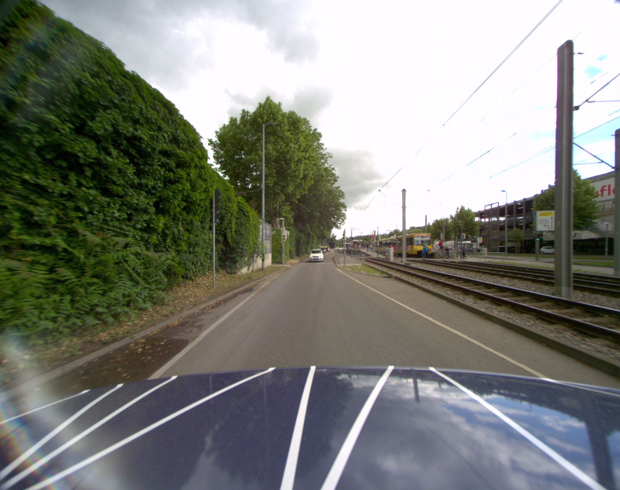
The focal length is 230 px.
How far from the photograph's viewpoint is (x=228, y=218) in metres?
10.3

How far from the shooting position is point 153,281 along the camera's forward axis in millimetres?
5359

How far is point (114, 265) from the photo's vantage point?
412 cm

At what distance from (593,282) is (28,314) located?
16916 millimetres

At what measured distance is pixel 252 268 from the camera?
14719 millimetres

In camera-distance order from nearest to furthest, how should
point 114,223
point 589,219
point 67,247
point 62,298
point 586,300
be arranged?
1. point 62,298
2. point 67,247
3. point 114,223
4. point 586,300
5. point 589,219

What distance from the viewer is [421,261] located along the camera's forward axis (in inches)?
893

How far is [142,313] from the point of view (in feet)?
15.4

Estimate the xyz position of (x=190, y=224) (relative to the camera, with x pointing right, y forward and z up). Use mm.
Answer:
(-3494, 6791, 581)

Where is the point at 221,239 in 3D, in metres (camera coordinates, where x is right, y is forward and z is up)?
(-4.23, 11.08, 0.23)

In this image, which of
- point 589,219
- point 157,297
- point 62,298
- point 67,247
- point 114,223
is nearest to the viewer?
point 62,298

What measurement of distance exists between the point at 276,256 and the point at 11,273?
20241mm

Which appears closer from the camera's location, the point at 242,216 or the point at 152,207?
the point at 152,207

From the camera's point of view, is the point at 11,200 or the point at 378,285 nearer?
the point at 11,200

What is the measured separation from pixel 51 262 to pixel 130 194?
2.20 metres

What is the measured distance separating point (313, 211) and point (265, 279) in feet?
79.8

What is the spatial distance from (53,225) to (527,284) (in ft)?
47.1

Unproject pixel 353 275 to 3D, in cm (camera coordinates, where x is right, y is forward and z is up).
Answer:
(260, 1370, -180)

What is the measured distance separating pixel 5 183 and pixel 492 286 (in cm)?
1193

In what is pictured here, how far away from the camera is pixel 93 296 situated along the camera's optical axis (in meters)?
3.95

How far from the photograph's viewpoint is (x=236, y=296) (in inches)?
331

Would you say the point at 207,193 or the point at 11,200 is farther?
the point at 207,193

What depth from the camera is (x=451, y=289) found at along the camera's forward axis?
8.07 m
